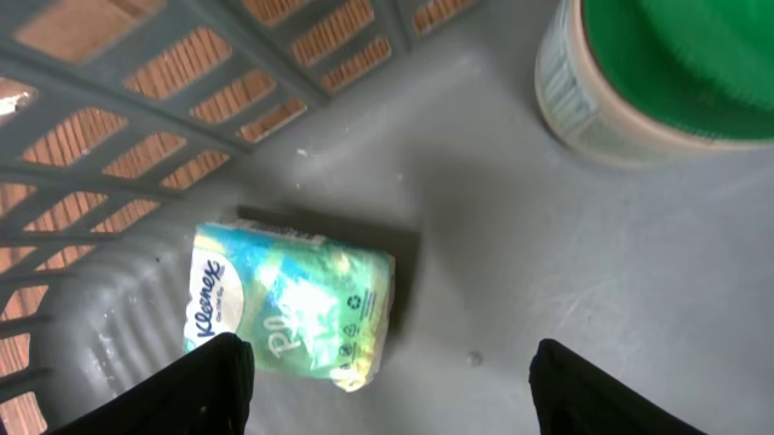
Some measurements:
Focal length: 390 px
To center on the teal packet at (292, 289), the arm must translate left.
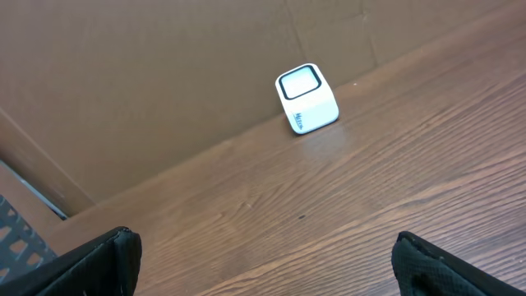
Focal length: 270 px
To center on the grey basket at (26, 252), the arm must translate left.
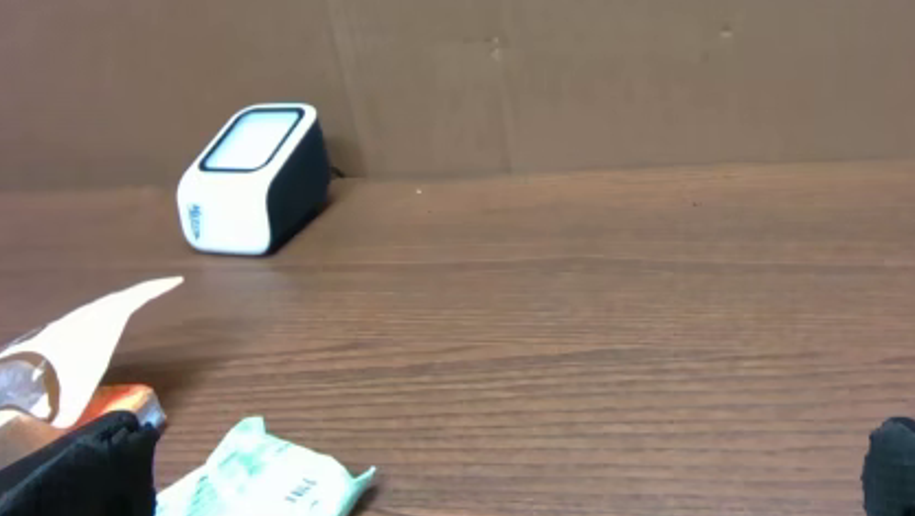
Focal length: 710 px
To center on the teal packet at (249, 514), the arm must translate left.
